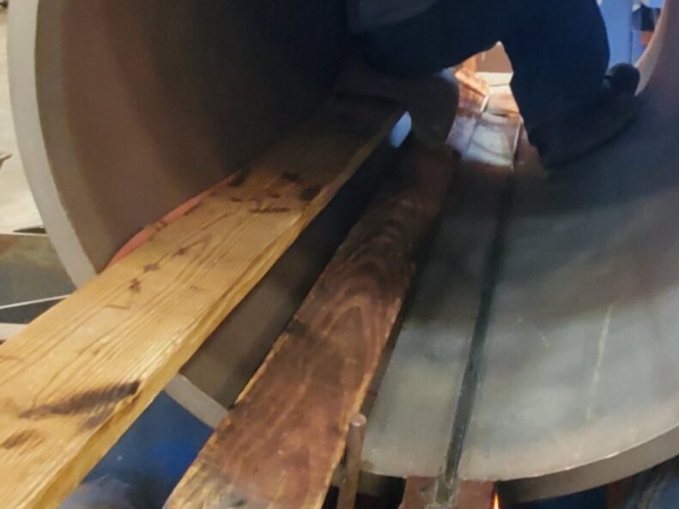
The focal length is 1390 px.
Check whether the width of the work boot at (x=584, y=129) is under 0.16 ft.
No
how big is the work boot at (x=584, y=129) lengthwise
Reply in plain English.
Physically, the work boot at (x=584, y=129) is about 1.0 ft in length.
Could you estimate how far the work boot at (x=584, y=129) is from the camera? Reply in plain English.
Relative to the camera, the work boot at (x=584, y=129) sits at a depth of 11.8 ft.
